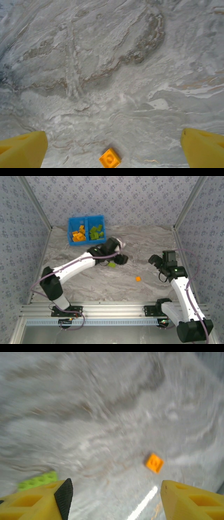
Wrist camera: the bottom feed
* **hand lateral shift for the green brick located at [37, 480]:** Left 14 centimetres
* **the orange brick located at [154, 462] offset left or right:** Right 9 centimetres
* **end effector to the orange brick located at [154, 462] axial:** 18 centimetres
* **fingertips to the green brick located at [37, 480] along approach axis:** 11 centimetres
